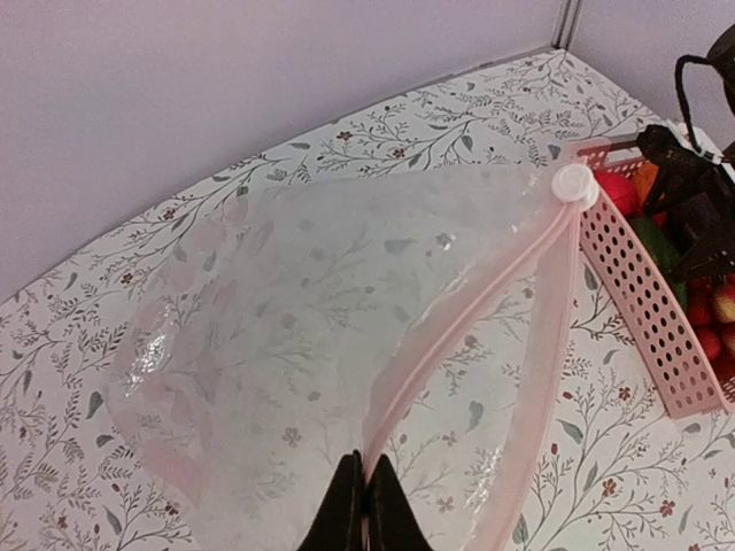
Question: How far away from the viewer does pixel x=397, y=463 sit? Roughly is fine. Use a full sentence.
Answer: Along the camera's viewing axis, pixel x=397, y=463 is 0.28 m out.

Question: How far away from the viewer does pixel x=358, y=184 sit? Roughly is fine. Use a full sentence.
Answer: Along the camera's viewing axis, pixel x=358, y=184 is 0.43 m out.

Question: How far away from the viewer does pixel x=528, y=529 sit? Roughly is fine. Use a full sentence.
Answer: Along the camera's viewing axis, pixel x=528, y=529 is 0.25 m out.

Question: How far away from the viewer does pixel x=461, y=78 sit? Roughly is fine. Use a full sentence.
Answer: Along the camera's viewing axis, pixel x=461, y=78 is 0.54 m out.

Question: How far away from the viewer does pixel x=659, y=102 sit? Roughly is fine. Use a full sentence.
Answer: Along the camera's viewing axis, pixel x=659, y=102 is 0.52 m out.

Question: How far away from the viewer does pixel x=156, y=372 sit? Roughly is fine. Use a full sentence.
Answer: Along the camera's viewing axis, pixel x=156, y=372 is 0.33 m out.

